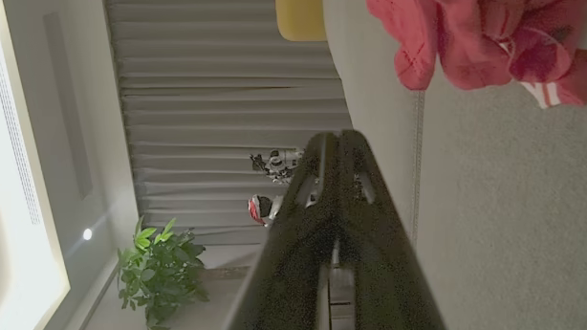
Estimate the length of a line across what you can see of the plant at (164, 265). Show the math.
Real size ≈ 67.4 cm
Endpoints: (121, 299), (194, 244)
Apparent size = √((194 − 121)² + (299 − 244)²) = 91 px
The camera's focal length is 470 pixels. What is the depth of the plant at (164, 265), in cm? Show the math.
Distance from the camera = focal length × real size / apparent size = 470 × 67.4 / 91 = 348.1 cm
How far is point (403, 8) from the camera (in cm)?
21.9
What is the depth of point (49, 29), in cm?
352.0
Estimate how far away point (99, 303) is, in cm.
384.7
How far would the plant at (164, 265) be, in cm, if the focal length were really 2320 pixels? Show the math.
Distance from the camera = focal length × real size / apparent size = 2320 × 67.4 / 91 = 1718.3 cm
